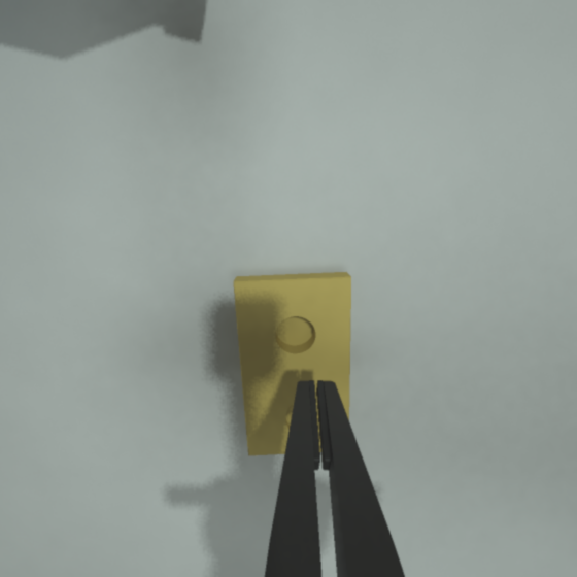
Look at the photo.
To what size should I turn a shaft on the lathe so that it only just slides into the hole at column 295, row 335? 1.8 cm
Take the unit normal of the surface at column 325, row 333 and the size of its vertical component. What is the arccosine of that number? 0 degrees
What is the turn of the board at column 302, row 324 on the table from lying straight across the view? 88 degrees
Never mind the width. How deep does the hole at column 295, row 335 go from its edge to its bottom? 0.8 cm
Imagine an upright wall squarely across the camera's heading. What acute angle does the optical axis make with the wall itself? 15 degrees
